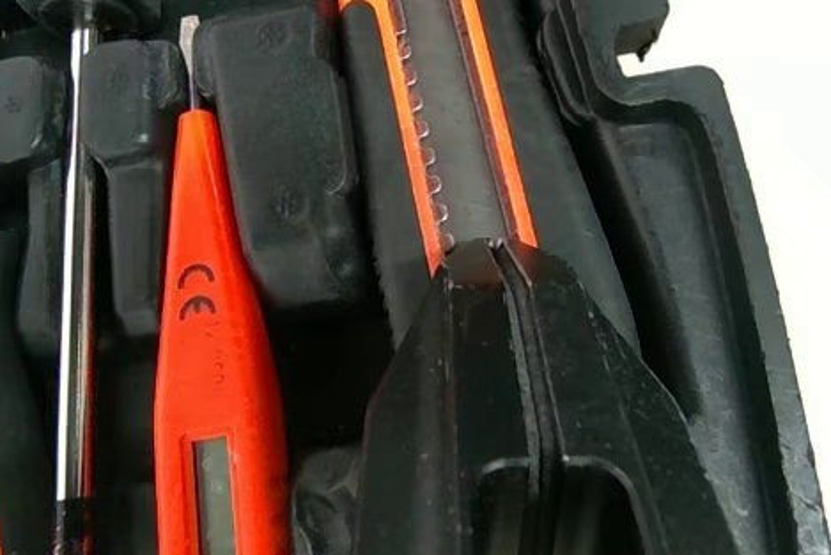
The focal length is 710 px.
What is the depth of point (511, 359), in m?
0.07
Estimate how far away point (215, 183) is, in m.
0.11
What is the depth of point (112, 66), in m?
0.12
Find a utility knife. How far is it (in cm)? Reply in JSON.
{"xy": [436, 137], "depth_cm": 10.9}
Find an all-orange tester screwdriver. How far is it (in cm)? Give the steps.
Position in the image: (211, 421)
Endpoints: (157, 362), (274, 358)
Size in pixels = √((274 − 157)² + (362 − 358)²) = 117 px
Physical size ≈ 1.7 cm
Distance from the camera = focal length × physical size / size in pixels = 710 × 1.7 / 117 = 10.3 cm
